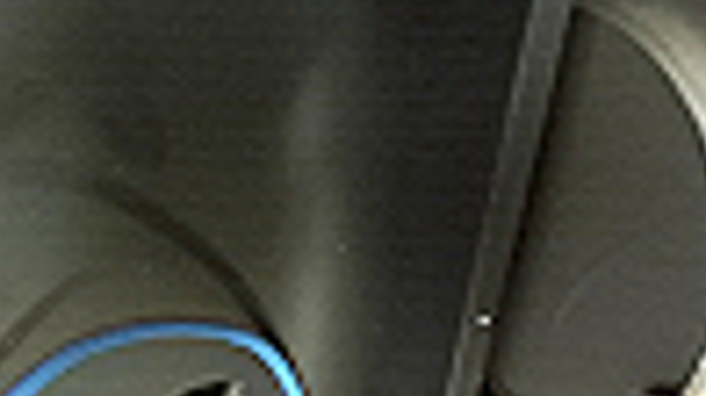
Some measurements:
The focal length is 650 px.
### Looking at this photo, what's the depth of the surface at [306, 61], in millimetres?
The depth is 149 mm.

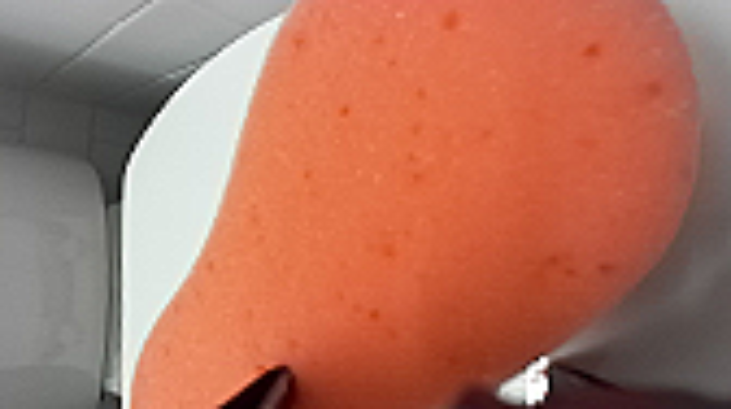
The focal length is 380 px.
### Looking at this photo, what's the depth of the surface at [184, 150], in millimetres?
The depth is 317 mm.

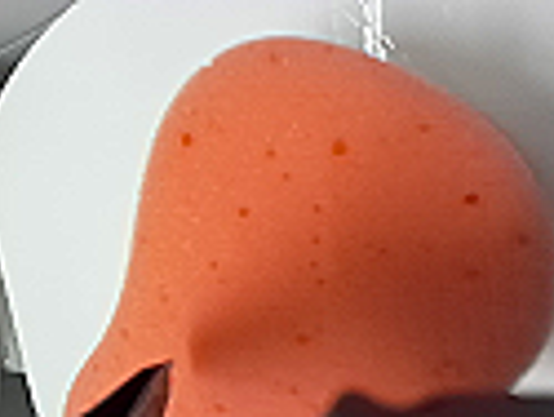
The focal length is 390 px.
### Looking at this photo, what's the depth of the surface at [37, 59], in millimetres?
The depth is 277 mm.

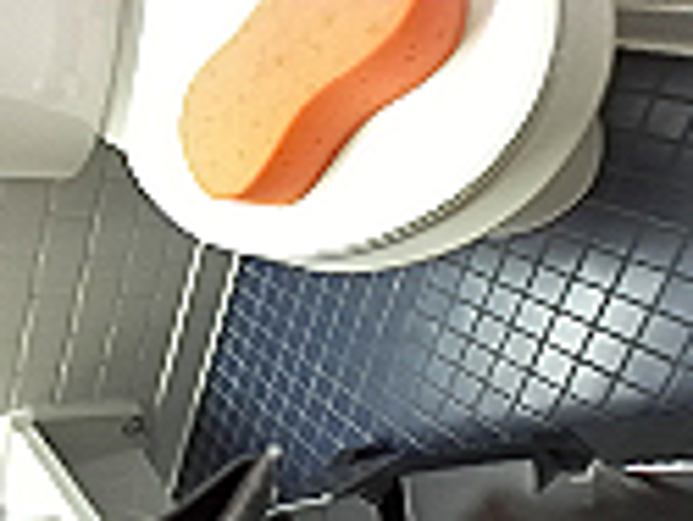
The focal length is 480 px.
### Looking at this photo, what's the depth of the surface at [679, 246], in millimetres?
The depth is 614 mm.

